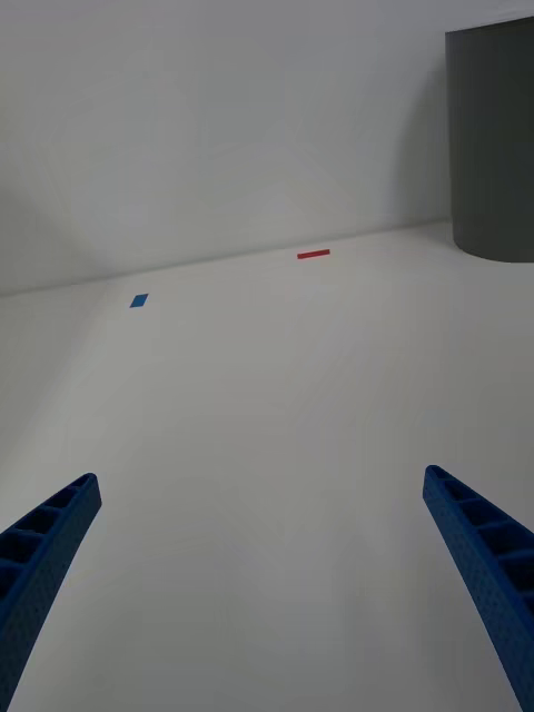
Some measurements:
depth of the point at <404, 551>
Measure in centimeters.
The point at <404, 551> appears at a camera distance of 23.3 cm.
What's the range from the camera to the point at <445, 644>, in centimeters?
The point at <445, 644> lies at roughly 19.3 cm from the camera.
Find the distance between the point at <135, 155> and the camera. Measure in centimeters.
The point at <135, 155> sits 56.5 cm from the camera.
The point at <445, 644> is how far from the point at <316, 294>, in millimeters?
The actual distance between the point at <316, 294> and the point at <445, 644> is close to 368 mm.
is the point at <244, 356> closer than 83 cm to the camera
Yes
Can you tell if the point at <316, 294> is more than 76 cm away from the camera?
No
